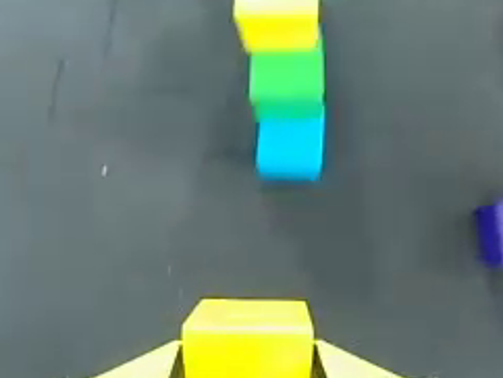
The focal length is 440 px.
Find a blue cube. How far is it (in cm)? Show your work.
Location: (289, 152)
Endpoints: (258, 145), (323, 145)
Size in pixels = 323 - 258 = 65 px
Actual size ≈ 3.0 cm
Depth = focal length * actual size / size in pixels = 440 * 3.0 / 65 = 20.3 cm
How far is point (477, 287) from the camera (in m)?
0.207
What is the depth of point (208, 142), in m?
0.239
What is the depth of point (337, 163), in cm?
22.8
